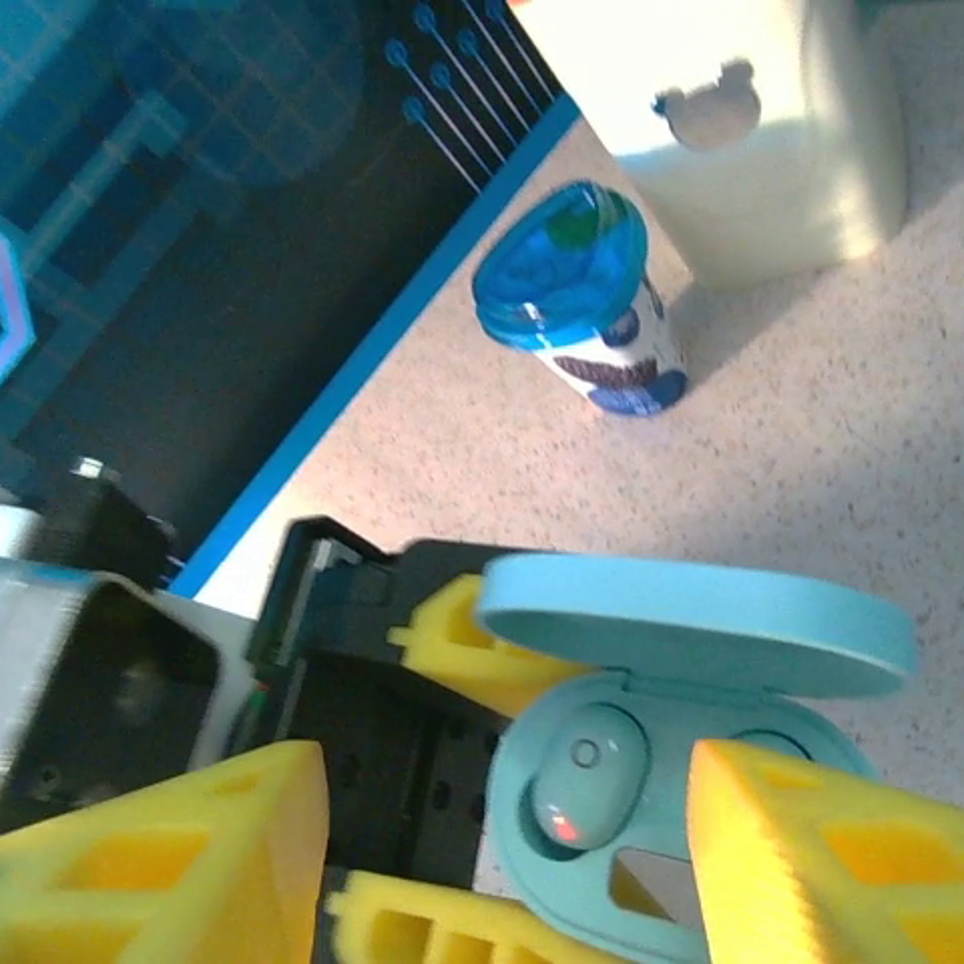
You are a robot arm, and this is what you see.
Looking from the bottom of the picture upward, is the earbud at column 593, row 774 seen later than the lid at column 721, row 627?
A. no
B. yes
A.
Which side edge of the image, left or right, would the lid reach if pushed sideways along the longest route out?
A. left
B. right
A.
